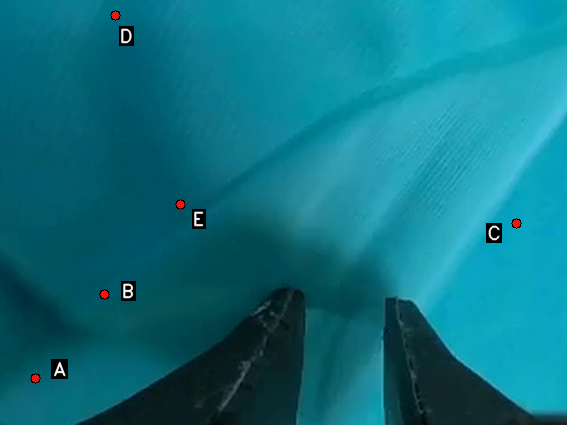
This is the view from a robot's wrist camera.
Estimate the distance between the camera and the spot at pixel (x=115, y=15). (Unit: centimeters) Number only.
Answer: 13.1
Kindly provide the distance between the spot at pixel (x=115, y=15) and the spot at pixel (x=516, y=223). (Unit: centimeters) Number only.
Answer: 13.5
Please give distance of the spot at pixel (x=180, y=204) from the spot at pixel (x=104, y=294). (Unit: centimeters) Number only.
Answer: 2.3
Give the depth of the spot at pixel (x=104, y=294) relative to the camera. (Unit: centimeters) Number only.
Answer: 14.2
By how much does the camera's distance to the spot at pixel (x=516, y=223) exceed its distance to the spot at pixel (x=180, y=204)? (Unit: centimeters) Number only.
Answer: 6.6
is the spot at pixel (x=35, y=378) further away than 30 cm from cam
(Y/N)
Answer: N
